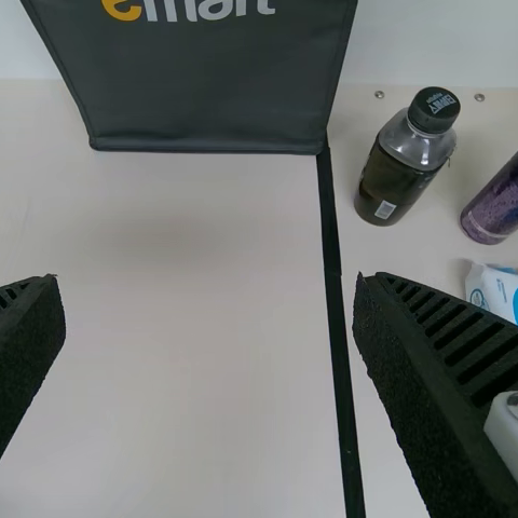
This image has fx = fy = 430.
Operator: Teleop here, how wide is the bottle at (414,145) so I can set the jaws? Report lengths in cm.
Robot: roughly 6.8 centimeters
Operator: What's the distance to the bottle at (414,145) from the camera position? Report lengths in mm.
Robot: Somewhere near 394 millimeters.
